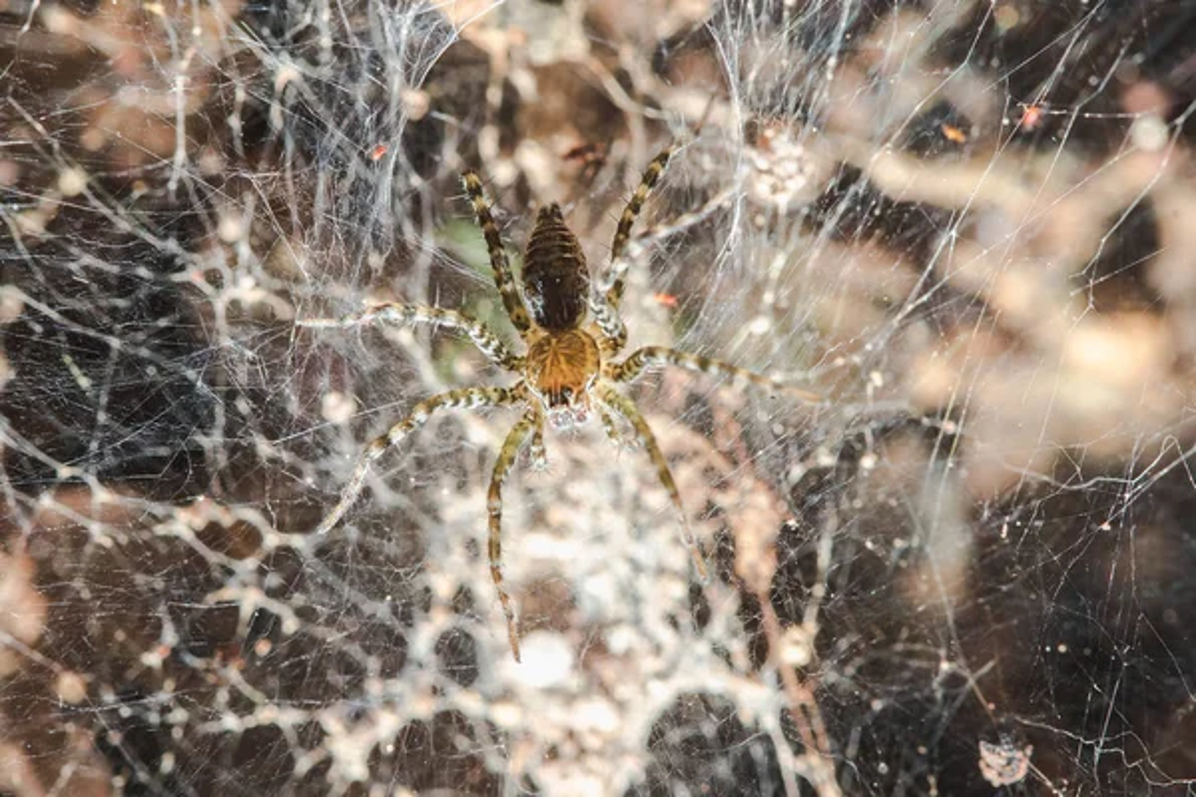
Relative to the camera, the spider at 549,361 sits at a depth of 1.8 inches.
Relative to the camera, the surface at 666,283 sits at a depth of 2.1 inches.
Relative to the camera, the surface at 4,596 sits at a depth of 1.8 inches.
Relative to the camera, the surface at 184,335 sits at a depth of 1.8 inches.
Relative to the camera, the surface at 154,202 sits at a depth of 1.8 inches.
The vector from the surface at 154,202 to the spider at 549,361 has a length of 0.9 inches.
